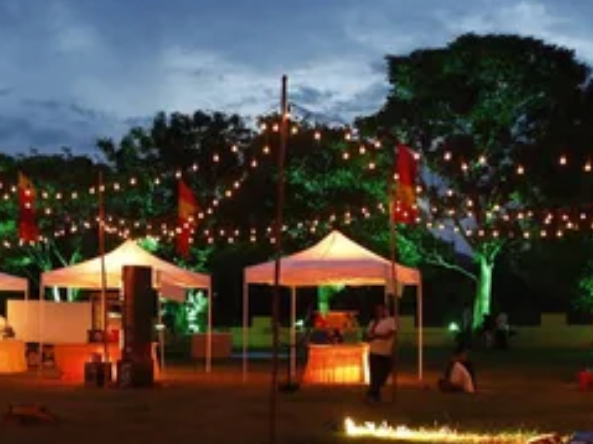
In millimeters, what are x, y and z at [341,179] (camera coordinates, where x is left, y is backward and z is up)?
(-1323, -34201, 1262)

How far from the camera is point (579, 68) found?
36.0 m

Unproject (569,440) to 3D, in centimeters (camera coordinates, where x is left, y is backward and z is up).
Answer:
(-250, -1047, -202)

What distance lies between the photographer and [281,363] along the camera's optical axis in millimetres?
25532

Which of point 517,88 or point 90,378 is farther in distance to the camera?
point 517,88

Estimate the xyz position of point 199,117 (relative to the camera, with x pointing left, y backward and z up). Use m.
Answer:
(3.38, -38.83, 3.61)

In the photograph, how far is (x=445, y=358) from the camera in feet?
100

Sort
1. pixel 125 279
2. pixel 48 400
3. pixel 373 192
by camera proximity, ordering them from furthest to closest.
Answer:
pixel 373 192 > pixel 125 279 > pixel 48 400

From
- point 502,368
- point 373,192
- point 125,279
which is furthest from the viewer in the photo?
point 373,192

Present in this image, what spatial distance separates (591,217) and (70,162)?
16975 mm

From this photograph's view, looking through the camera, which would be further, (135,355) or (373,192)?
(373,192)

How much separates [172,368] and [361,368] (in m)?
5.98

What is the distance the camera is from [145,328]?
58.4ft

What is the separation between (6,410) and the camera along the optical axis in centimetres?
1327

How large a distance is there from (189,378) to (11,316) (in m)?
4.13

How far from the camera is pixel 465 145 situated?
3550 cm

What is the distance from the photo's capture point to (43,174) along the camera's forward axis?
37.0 meters

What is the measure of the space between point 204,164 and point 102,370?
66.8ft

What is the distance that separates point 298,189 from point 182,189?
1657cm

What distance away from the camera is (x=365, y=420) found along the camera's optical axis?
1251cm

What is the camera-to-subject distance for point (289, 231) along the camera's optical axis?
98.3 ft

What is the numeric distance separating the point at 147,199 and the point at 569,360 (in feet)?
49.1

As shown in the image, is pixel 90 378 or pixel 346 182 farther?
pixel 346 182
